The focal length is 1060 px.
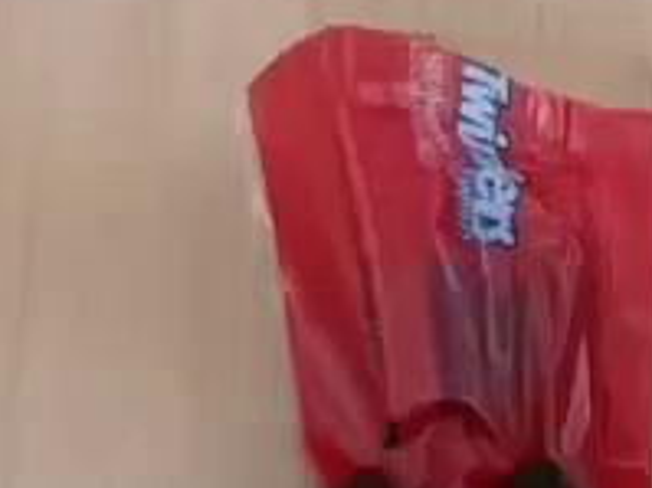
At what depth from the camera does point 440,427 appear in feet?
0.317

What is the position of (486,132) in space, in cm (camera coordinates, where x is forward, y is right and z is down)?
(11.0, 1.7, -1.1)

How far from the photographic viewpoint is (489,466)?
0.096 metres

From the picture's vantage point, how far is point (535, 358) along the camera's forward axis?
10.3cm

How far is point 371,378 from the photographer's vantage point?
99 millimetres

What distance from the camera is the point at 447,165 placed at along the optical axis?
0.107 m

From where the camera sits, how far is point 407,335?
0.327 feet

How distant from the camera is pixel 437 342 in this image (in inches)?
3.92

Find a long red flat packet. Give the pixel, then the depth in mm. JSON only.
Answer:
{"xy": [476, 234], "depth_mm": 105}

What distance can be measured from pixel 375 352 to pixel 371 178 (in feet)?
0.058

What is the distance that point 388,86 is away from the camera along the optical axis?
0.360 ft

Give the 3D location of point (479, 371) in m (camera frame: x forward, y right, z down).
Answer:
(0.100, 0.015, 0.012)
